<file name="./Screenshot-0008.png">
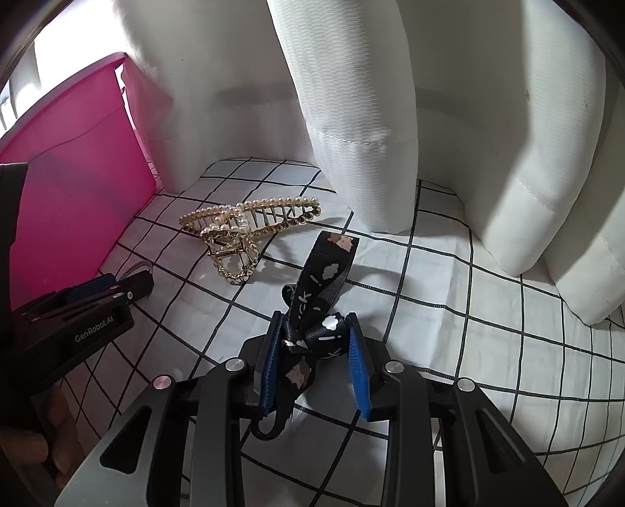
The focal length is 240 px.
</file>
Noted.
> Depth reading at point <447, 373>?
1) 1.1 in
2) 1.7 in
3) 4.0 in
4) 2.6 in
3
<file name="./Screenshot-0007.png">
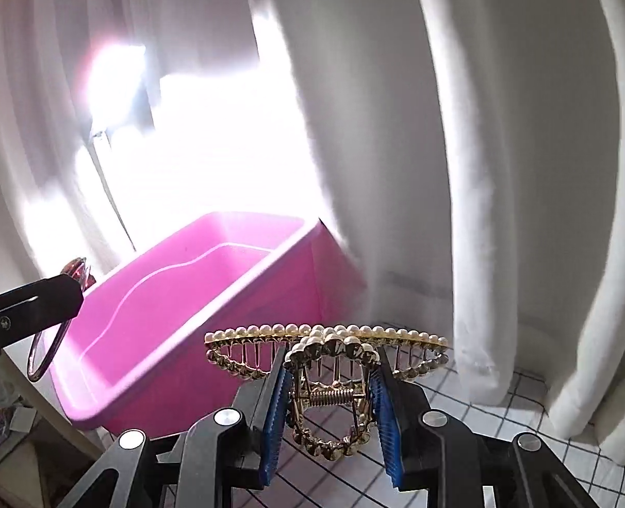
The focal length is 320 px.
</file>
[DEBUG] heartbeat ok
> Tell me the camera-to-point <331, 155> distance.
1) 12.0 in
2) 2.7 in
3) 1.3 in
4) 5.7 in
1
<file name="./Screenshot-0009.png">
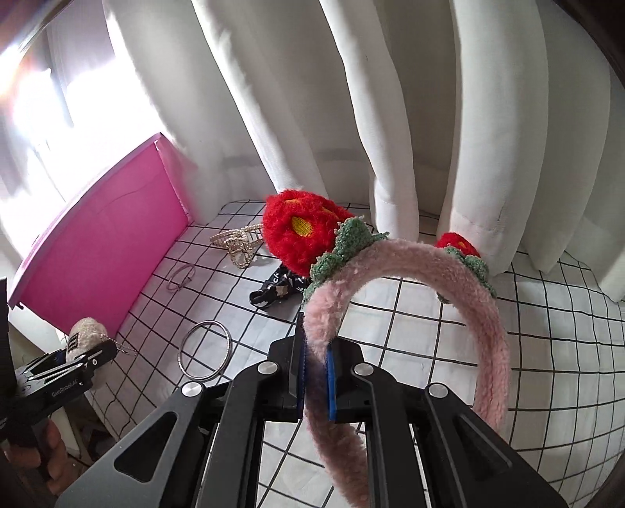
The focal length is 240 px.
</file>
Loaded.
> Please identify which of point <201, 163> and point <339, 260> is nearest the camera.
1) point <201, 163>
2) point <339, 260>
2
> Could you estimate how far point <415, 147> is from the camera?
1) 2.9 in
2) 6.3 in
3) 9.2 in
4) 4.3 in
3
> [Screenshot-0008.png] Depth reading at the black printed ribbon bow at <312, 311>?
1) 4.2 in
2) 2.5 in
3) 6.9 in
1
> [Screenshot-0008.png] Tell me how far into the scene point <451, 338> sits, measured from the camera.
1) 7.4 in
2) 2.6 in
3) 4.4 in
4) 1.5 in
3
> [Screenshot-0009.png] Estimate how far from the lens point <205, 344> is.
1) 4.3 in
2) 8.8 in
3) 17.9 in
2
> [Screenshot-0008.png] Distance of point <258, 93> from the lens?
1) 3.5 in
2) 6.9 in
2
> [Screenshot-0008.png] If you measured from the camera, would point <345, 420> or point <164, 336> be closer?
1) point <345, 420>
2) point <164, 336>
1
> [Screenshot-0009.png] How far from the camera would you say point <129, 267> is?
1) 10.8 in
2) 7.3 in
1
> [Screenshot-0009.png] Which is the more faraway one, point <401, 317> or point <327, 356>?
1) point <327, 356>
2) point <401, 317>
2
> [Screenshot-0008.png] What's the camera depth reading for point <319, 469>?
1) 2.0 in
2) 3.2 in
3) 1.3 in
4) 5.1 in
2
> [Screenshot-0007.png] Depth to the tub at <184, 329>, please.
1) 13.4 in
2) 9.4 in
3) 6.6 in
2
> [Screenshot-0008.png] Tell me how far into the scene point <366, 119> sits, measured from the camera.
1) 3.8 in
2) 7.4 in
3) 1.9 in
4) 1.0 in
1
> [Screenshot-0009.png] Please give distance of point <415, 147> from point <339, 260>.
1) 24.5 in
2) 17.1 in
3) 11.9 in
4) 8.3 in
4
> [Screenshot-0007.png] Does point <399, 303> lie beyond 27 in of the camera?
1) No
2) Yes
1
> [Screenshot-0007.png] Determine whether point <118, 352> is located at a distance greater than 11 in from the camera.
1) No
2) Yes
2
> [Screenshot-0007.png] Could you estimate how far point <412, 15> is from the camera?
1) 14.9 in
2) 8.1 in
2
